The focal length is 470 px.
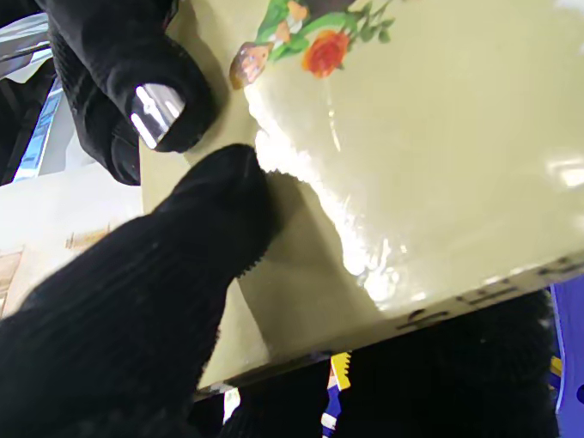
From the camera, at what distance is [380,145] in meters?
0.090

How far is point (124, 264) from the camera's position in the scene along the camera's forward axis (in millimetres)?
67

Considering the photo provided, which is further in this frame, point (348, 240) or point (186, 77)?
point (186, 77)

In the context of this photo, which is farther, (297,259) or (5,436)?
(297,259)

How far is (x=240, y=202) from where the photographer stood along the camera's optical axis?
90mm

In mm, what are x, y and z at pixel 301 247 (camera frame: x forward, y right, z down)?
(96, 2, 6)

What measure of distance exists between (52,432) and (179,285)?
25mm

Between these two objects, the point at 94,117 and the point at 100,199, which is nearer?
the point at 94,117

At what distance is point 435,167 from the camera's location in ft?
0.268

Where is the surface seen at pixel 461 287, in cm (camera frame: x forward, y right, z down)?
(7.5, 2.7, 1.1)

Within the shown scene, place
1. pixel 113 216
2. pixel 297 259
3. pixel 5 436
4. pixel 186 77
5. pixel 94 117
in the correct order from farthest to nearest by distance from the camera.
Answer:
pixel 113 216 > pixel 94 117 > pixel 186 77 > pixel 297 259 > pixel 5 436

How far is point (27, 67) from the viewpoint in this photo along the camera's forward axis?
1731 mm

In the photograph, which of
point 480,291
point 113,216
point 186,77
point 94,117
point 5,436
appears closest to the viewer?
point 5,436

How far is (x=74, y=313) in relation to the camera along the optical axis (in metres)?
0.060

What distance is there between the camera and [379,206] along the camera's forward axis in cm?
8.7

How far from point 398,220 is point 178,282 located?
0.130ft

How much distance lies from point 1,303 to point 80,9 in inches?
36.21

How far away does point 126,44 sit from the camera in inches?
4.95

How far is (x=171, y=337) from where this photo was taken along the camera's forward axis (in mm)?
65

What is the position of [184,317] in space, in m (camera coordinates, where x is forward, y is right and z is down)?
(0.068, -0.016, 0.015)

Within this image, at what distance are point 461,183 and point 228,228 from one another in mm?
40

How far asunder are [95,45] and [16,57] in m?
1.801
